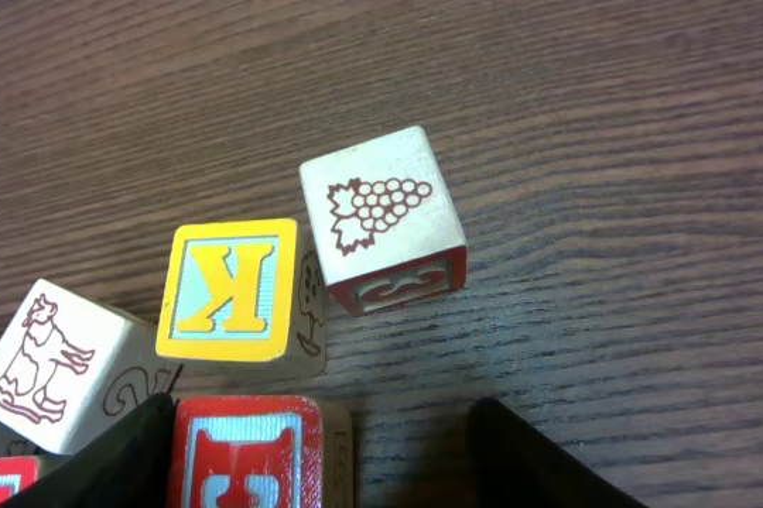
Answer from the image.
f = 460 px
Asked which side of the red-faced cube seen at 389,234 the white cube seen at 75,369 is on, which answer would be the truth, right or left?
left
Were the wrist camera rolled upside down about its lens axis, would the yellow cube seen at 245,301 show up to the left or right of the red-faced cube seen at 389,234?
right
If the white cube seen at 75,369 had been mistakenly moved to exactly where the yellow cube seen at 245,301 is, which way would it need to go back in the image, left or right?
left
